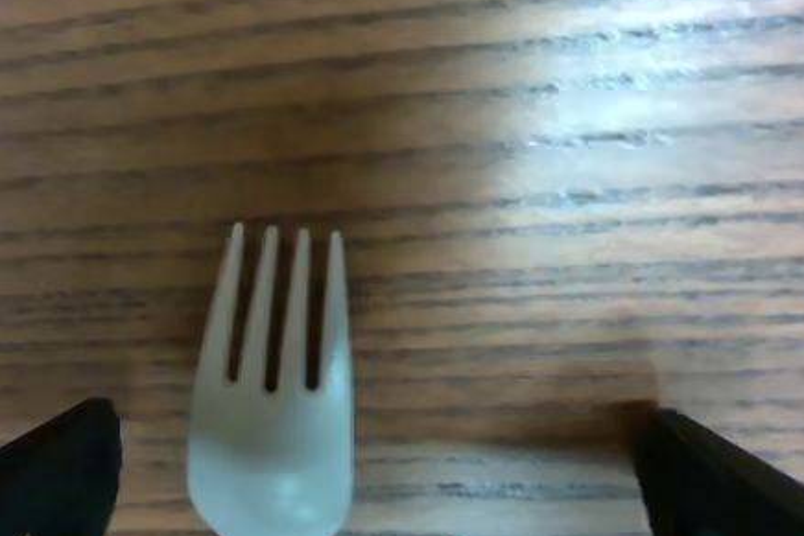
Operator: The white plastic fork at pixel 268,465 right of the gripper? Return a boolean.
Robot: false
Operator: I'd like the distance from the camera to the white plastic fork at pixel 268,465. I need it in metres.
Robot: 0.09m
